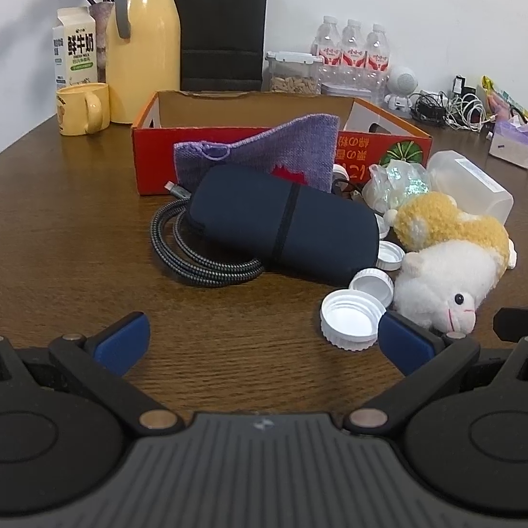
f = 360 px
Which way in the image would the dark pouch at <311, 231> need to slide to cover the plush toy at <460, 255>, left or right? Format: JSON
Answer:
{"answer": "right"}
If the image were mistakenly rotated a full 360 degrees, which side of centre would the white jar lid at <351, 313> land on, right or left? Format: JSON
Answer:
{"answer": "right"}
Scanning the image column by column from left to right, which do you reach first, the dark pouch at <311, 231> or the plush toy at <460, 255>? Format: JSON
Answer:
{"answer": "the dark pouch"}
